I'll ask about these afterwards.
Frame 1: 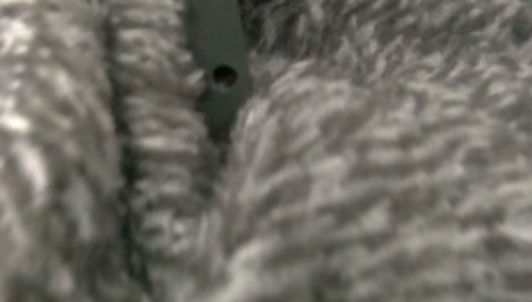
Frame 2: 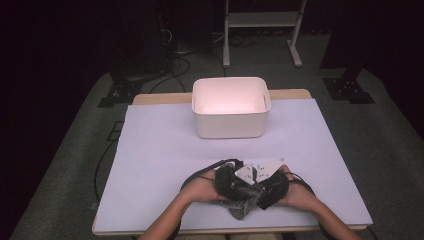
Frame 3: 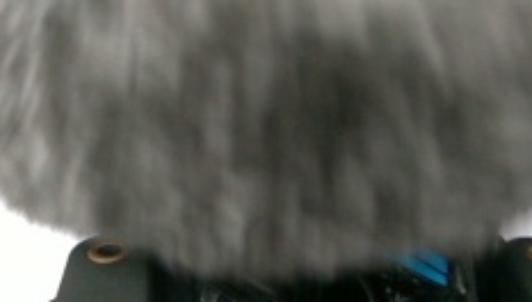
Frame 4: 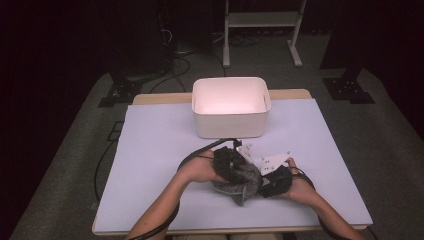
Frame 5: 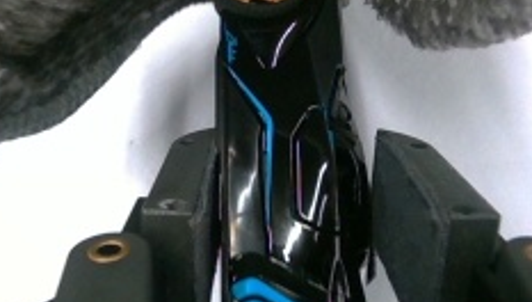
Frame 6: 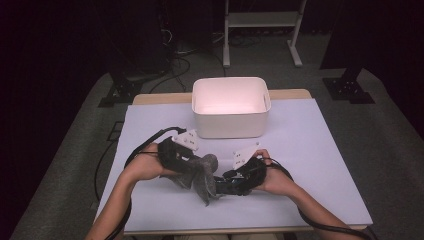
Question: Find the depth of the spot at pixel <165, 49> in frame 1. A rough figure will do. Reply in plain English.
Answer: From where the picture was taken, the spot at pixel <165, 49> in frame 1 is about 0.05 m away.

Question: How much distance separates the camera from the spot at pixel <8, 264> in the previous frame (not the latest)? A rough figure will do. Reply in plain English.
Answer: Along the camera's viewing axis, the spot at pixel <8, 264> in the previous frame (not the latest) is 0.15 m out.

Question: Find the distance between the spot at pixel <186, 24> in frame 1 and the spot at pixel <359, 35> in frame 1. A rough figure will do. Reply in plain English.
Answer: The distance separating the spot at pixel <186, 24> in frame 1 and the spot at pixel <359, 35> in frame 1 is roughly 0.03 m.

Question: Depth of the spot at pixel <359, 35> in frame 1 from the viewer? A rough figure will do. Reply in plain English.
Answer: Seen from the camera, the spot at pixel <359, 35> in frame 1 lies at a depth of 0.07 m.

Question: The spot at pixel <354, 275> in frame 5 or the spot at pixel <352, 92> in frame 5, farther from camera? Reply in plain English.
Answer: Ranking the spot at pixel <354, 275> in frame 5 and the spot at pixel <352, 92> in frame 5 by depth, the farther comes out as the spot at pixel <352, 92> in frame 5.

